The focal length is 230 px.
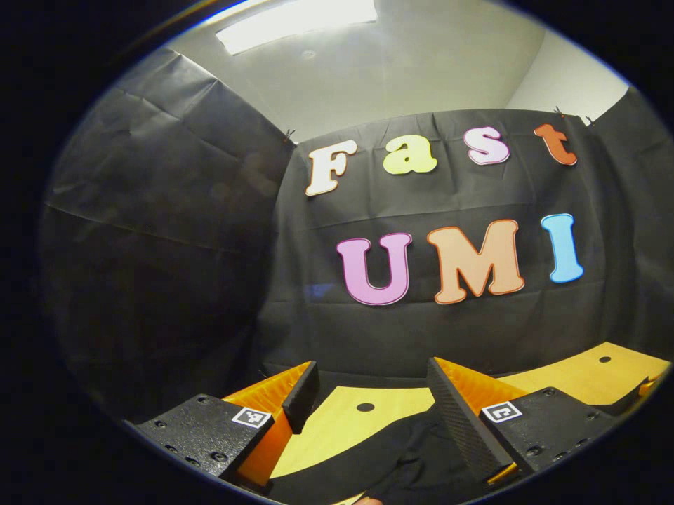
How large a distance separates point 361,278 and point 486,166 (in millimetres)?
662

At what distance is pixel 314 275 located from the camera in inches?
34.20

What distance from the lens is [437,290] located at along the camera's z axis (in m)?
0.64

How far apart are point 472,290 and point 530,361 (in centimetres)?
39.4

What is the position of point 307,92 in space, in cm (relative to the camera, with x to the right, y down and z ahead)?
(-23.5, -111.6, 102.5)

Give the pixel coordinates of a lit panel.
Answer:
(300, 18)

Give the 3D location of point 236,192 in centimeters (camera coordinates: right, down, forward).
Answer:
(-37.8, -24.7, 73.6)

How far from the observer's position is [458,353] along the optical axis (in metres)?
0.58

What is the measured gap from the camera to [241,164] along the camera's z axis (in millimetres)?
737

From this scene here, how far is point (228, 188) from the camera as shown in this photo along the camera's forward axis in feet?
2.27

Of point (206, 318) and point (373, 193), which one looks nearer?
point (206, 318)

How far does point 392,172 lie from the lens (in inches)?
31.13

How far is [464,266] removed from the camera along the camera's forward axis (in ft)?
2.02

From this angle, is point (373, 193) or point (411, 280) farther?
point (373, 193)

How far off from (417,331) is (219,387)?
70.6 centimetres

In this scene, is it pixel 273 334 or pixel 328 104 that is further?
pixel 328 104

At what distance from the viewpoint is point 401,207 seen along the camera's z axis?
749mm

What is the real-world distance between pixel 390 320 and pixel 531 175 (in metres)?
0.80
